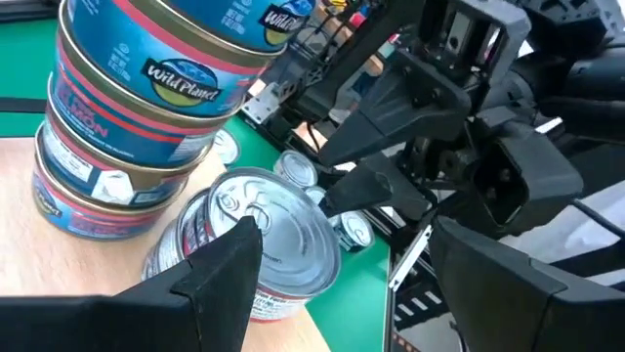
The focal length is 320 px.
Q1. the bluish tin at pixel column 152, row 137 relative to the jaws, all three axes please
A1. 8.5 cm to the left, then 2.4 cm up, then 4.6 cm forward

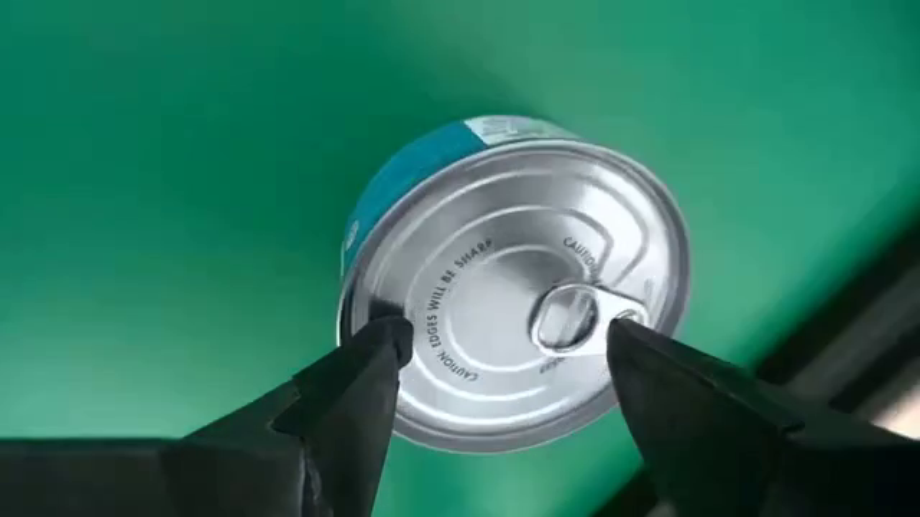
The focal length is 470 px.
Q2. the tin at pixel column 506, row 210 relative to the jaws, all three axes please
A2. 0.1 cm to the left, then 2.9 cm up, then 0.7 cm forward

